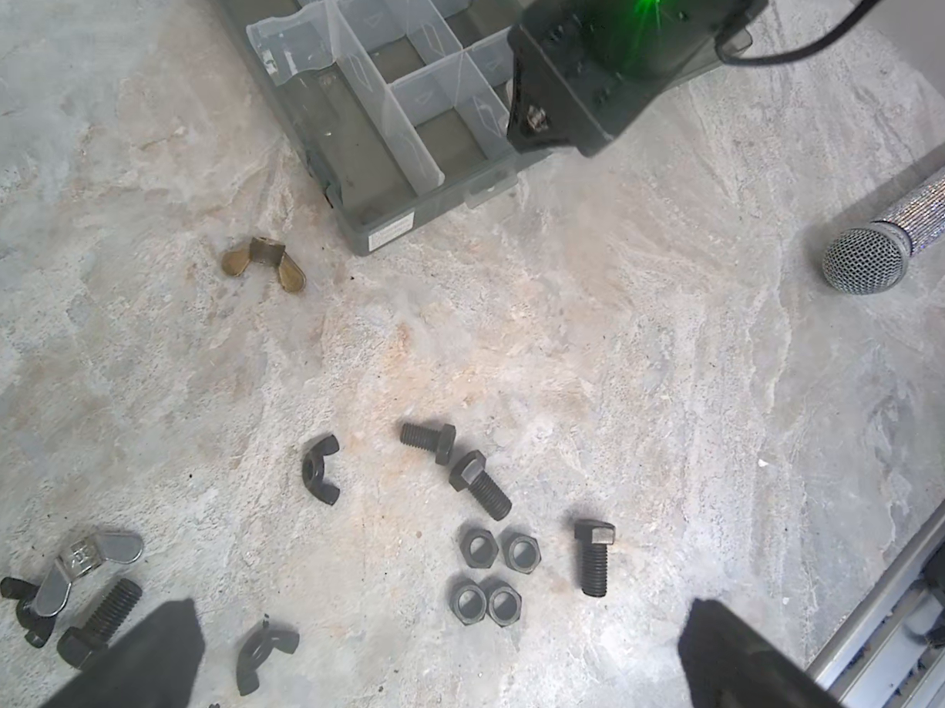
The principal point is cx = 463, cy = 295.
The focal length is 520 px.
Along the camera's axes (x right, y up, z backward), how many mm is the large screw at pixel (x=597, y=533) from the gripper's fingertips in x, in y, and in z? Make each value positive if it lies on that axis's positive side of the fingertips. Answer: (96, -65, -221)
